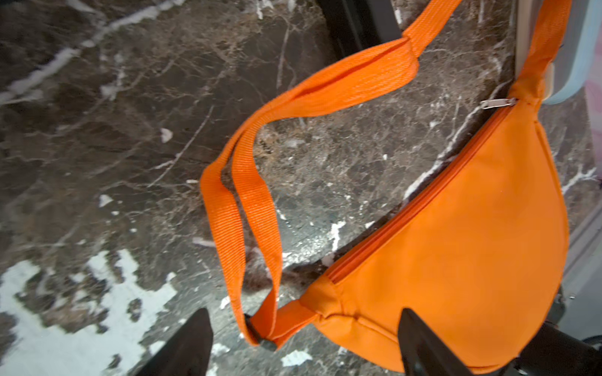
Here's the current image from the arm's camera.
**Question:** Estimate how far the spot at pixel (365, 204) lies from the spot at pixel (372, 265) in the physical scene.
A. 8.3cm
B. 5.0cm
C. 23.2cm
D. 13.9cm
**Answer:** B

**Question:** Estimate how far the spot at pixel (94, 100) lies from the spot at pixel (105, 206) in the physical scene.
A. 10.8cm
B. 19.6cm
C. 6.0cm
**Answer:** C

**Question:** Estimate how far the spot at pixel (443, 329) lies from the spot at pixel (527, 43) in the physical scene.
A. 8.9cm
B. 16.4cm
C. 30.3cm
**Answer:** C

